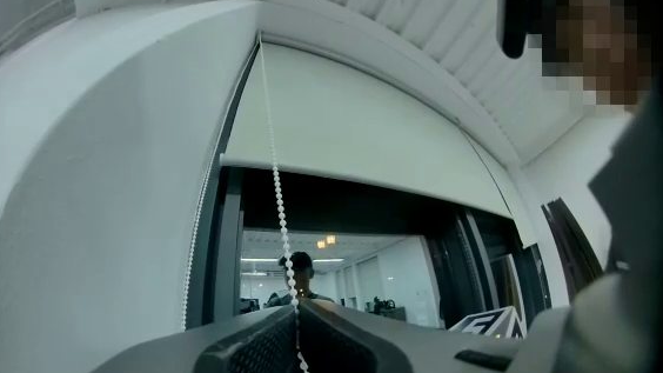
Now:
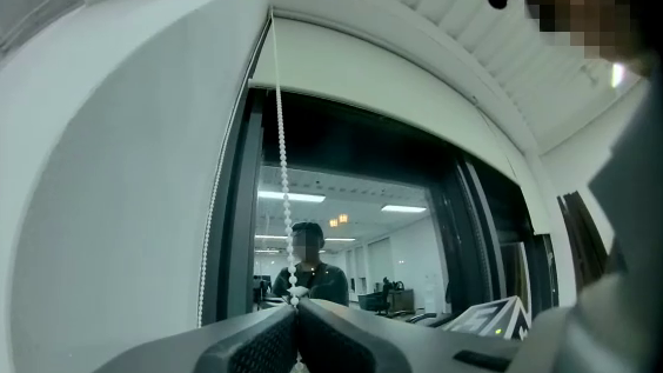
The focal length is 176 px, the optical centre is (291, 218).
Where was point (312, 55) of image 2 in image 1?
[299, 83]
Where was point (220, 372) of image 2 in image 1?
on the gripper
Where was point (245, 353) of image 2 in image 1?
on the gripper
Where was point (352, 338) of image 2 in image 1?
on the gripper
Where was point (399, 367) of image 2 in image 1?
on the gripper
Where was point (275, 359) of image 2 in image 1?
on the gripper
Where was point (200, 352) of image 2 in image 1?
on the gripper
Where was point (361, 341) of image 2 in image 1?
on the gripper
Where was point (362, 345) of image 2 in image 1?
on the gripper
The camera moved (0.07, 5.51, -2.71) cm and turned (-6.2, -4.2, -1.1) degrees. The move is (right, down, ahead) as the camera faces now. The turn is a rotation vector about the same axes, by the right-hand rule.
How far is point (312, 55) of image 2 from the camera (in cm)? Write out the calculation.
Match in image 1: (299, 83)
Lens distortion: too large to triangulate
Depth ≈ 44.4 cm
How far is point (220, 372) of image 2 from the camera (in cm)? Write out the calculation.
Match in image 1: it moves with the camera, so can't triangulate
Depth ≈ 4.3 cm
